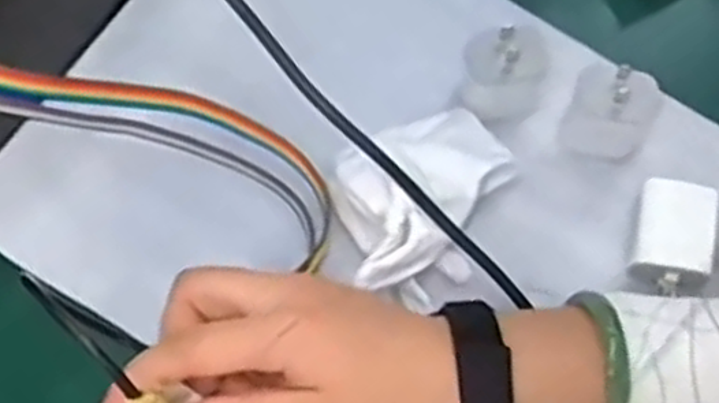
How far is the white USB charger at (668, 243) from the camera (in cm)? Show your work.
Endpoints: (671, 178), (671, 295)
True size ~ 6.0 cm
Size in pixels = 295 - 178 = 117 px
Focal length ~ 950 px
Distance from the camera = focal length * true size / size in pixels = 950 * 6.0 / 117 = 48.7 cm
